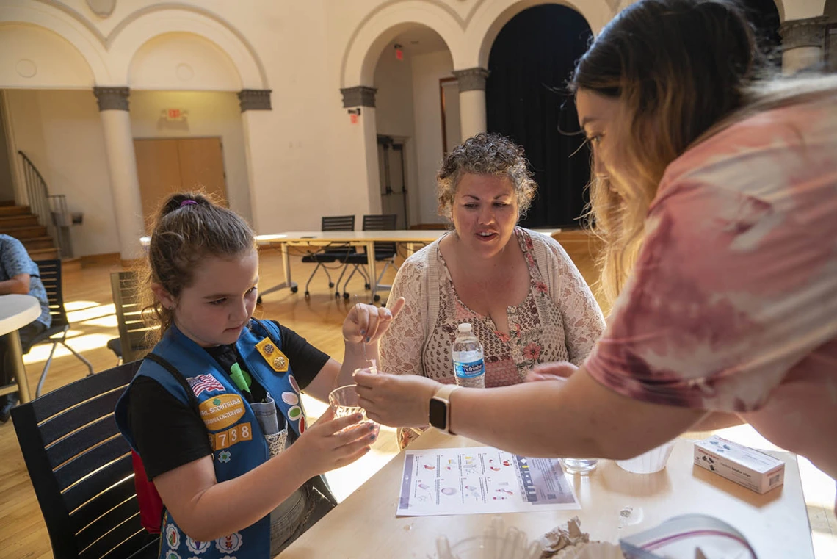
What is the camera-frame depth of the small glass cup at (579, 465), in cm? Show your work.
Edge pixels: (561, 464), (597, 465)
True size across the view: about 7.4 cm
Size in pixels = sqrt((597 - 561)^2 + (465 - 464)^2) = 36 px
Focal length: about 560 px
Depth = focal length * true size / size in pixels = 560 * 7.4 / 36 = 115.1 cm
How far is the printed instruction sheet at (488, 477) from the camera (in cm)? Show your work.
Edge pixels: (401, 483), (566, 476)
True size across the view: about 34.0 cm
Size in pixels = sqrt((566 - 401)^2 + (483 - 476)^2) = 165 px
Depth = focal length * true size / size in pixels = 560 * 34.0 / 165 = 115.4 cm
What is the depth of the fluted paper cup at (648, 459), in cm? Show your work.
Edge pixels: (616, 464), (673, 443)
True size across the view: about 12.4 cm
Size in pixels = sqrt((673 - 616)^2 + (464 - 443)^2) = 61 px
Depth = focal length * true size / size in pixels = 560 * 12.4 / 61 = 113.8 cm
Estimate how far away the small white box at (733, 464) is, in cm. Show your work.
Edge pixels: (694, 443), (783, 482)
True size across the view: about 18.9 cm
Size in pixels = sqrt((783 - 694)^2 + (482 - 443)^2) = 97 px
Depth = focal length * true size / size in pixels = 560 * 18.9 / 97 = 109.1 cm
